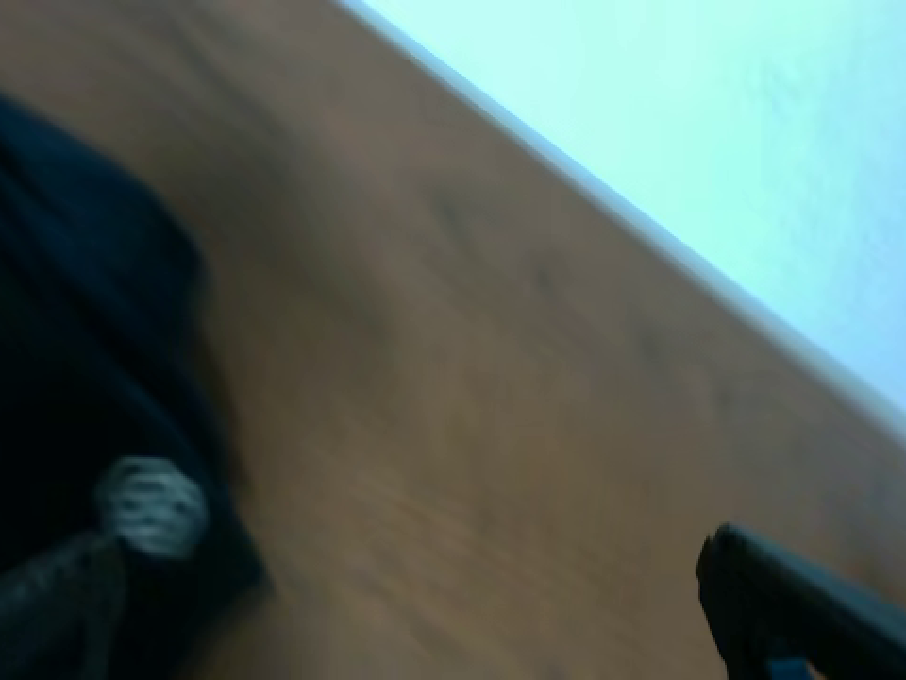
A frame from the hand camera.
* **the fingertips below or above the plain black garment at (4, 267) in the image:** below
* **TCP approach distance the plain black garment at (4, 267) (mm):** 99
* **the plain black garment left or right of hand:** left
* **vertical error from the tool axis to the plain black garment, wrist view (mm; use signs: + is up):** 13
